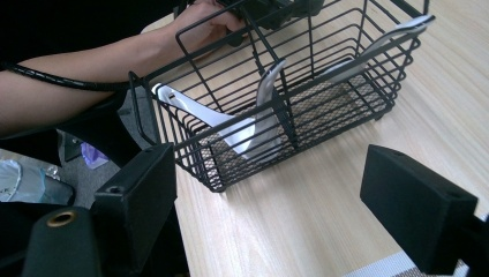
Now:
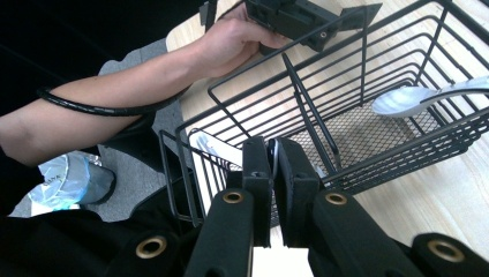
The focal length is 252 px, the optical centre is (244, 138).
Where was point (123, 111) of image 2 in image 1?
[93, 85]
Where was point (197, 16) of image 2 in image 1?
[171, 15]
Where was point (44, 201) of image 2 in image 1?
out of view
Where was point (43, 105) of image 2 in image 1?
[8, 75]
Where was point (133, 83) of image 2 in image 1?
[105, 59]
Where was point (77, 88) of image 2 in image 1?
[47, 61]
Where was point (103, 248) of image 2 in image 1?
hidden
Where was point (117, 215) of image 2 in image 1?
hidden
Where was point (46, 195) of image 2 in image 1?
out of view
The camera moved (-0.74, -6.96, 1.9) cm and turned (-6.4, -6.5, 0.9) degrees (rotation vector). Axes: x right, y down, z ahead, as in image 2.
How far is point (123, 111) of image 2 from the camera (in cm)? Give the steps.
In image 1: (93, 85)
Lens distortion: small
Without the rotation = (93, 85) rotated by (6.4, 6.5, -0.9) degrees = (125, 61)
Parallax in y = 61 - 111 = -50 px
Pixels from centre = 61 - 138 = -77 px
Depth = (focal length * move down - pixels from centre * move ahead) / parallax = (252 * (-6.96) - (-77) * 1.9) / (-50) = (-1753.92 - (-146.3)) / (-50) = -1607.62 / (-50) = 32.2 cm
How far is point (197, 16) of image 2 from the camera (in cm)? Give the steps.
In image 1: (171, 15)
Lens distortion: small
Without the rotation = (171, 15) rotated by (6.4, 6.5, -0.9) degrees = (195, -17)
Parallax in y = -17 - 16 = -33 px
Pixels from centre = -17 - 138 = -155 px
Depth = (focal length * move down - pixels from centre * move ahead) / parallax = (252 * (-6.96) - (-155) * 1.9) / (-33) = (-1753.92 - (-294.5)) / (-33) = -1459.42 / (-33) = 44.2 cm
